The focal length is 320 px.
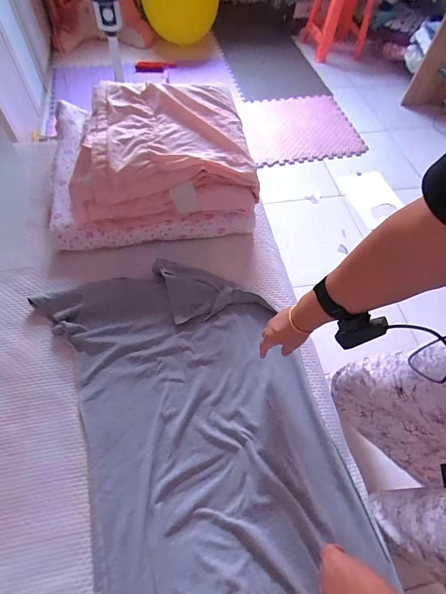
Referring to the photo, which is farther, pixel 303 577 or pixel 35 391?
pixel 35 391

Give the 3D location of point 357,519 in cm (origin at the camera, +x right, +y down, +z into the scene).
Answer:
(24.3, 40.3, 58.3)

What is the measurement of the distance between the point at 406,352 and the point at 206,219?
59.0 centimetres

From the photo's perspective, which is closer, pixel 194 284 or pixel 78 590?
pixel 78 590

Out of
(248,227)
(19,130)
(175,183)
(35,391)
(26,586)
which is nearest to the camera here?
(26,586)

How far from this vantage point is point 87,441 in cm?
63.0

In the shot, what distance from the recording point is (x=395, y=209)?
1.75m

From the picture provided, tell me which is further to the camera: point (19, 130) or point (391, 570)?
point (19, 130)

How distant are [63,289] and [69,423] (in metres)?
0.31

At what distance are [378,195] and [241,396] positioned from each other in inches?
62.86

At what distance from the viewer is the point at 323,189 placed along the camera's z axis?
71.05 inches

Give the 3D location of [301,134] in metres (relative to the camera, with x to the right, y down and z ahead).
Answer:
(0.496, -1.028, 2.039)

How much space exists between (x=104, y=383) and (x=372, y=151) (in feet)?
6.96

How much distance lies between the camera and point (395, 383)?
672mm

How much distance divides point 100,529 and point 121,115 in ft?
3.06

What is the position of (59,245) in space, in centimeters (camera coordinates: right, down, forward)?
(-43.6, -13.7, 85.9)

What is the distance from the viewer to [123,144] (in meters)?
0.80

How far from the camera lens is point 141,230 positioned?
0.86 m

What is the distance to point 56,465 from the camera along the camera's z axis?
62.0 centimetres

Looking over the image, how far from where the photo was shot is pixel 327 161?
1.92 meters

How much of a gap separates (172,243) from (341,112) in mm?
2006

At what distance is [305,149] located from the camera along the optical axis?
1973 millimetres

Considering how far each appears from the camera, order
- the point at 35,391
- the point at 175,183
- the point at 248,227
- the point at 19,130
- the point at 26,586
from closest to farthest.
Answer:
the point at 26,586
the point at 35,391
the point at 175,183
the point at 248,227
the point at 19,130
